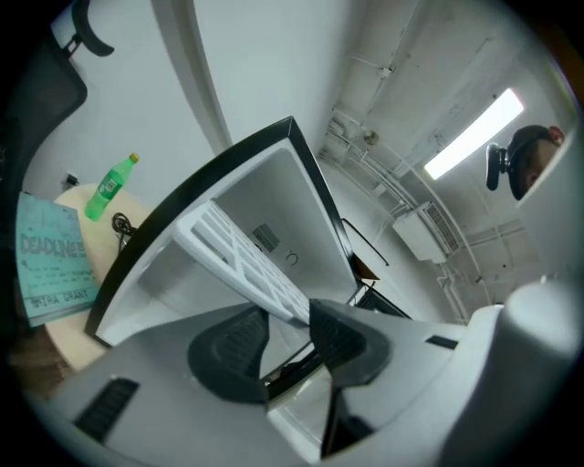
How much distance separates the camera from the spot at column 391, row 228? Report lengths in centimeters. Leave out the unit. 202.8
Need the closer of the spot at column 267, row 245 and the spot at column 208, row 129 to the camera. spot at column 267, row 245
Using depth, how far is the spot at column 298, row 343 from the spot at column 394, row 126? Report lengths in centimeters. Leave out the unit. 216.5
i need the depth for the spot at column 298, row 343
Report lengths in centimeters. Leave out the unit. 29.2
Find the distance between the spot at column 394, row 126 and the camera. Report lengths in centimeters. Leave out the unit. 117.9
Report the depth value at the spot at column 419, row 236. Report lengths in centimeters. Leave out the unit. 157.3
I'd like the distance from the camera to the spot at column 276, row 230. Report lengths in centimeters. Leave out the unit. 39.9
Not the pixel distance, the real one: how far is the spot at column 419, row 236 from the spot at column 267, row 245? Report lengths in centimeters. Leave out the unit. 224.8
